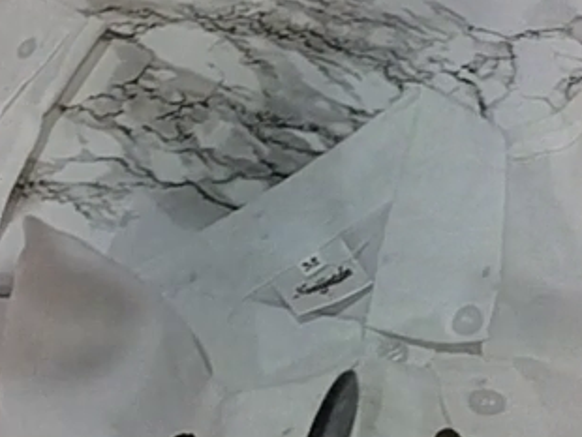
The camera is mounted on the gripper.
[request] Tell me the distance from the viewpoint to pixel (434, 177).
A: 0.261 m B: 0.151 m
[reply] A
[request] Which is the more faraway one, pixel (261, 15) or pixel (545, 134)?
A: pixel (261, 15) B: pixel (545, 134)
[reply] A
[request] What is the Euclidean distance between pixel (434, 177) and pixel (545, 134)?
A: 0.260 m B: 0.055 m C: 0.119 m D: 0.567 m
[reply] B
[request] Find the distance between pixel (226, 306) and pixel (278, 107).
A: 0.096 m B: 0.058 m C: 0.036 m D: 0.022 m
[reply] A
[request] At what distance from the camera does pixel (226, 306) appear?
A: 0.252 m B: 0.131 m
[reply] A
[request] What's the z-distance of pixel (278, 107) from the camera?
A: 0.290 m B: 0.632 m C: 0.133 m
[reply] A
[request] In this image, which is closer: pixel (139, 122) or pixel (280, 404)?
A: pixel (280, 404) B: pixel (139, 122)
[reply] A
